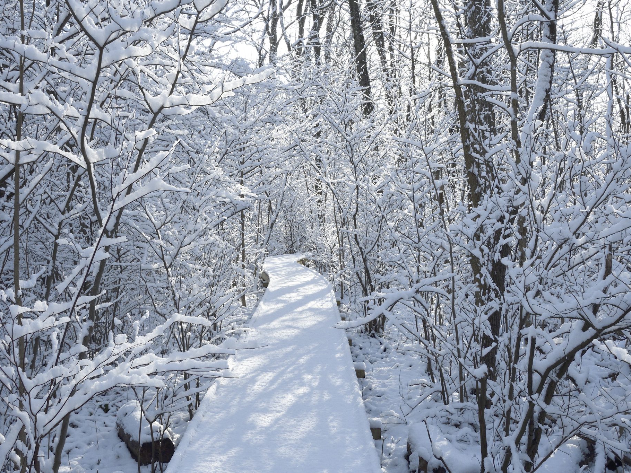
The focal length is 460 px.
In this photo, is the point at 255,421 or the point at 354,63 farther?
the point at 354,63

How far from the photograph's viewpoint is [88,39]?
2.31m

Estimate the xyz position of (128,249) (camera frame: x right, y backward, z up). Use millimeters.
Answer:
(-2257, -5474, -154)

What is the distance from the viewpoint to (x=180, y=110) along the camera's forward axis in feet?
6.74

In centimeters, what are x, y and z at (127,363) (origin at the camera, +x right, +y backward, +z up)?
(-76, -184, -52)

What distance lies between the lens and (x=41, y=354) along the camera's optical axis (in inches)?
225

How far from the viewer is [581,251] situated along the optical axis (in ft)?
9.01

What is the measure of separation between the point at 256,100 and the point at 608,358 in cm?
598

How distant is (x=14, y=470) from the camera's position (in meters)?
3.19

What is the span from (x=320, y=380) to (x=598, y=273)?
250 cm

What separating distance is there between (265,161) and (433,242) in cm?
385

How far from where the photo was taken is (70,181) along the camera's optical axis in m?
5.17

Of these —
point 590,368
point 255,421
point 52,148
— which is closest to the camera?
point 52,148

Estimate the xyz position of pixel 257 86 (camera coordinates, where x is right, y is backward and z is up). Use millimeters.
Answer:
(-940, -7384, 2418)

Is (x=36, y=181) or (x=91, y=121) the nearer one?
(x=36, y=181)

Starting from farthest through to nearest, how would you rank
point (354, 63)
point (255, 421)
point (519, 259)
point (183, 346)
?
point (354, 63)
point (183, 346)
point (255, 421)
point (519, 259)

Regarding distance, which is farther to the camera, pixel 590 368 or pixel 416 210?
pixel 590 368

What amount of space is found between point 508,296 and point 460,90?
1.70m

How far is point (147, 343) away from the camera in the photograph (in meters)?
1.99

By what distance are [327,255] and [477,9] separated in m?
7.64

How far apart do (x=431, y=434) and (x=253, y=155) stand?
16.3 ft

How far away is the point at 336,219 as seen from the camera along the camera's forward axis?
8.91 m

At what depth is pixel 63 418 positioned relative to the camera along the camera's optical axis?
196 centimetres
